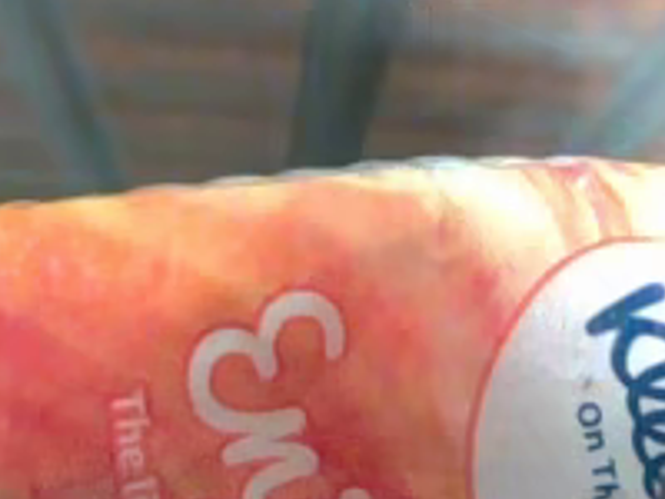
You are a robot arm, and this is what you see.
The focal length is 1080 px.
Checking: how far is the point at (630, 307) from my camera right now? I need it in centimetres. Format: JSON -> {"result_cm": 8.6}
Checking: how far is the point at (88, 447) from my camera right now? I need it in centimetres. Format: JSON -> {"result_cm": 7.9}
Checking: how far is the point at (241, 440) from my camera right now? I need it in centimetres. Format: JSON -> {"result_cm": 8.1}
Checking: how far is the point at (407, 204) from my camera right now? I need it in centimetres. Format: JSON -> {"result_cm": 8.4}
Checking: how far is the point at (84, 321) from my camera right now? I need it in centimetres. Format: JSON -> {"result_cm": 7.9}
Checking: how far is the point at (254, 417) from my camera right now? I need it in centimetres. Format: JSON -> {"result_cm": 8.1}
